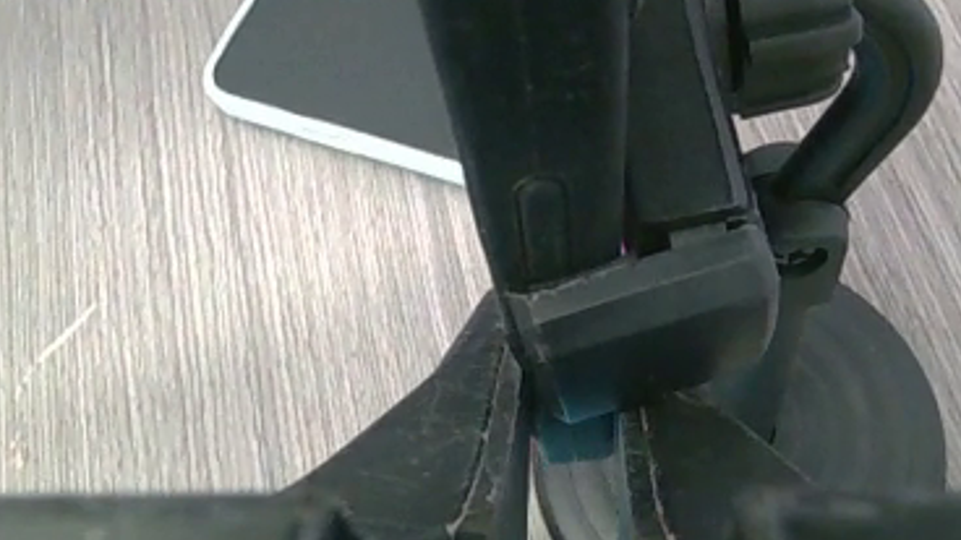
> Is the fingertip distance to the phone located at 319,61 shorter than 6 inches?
nope
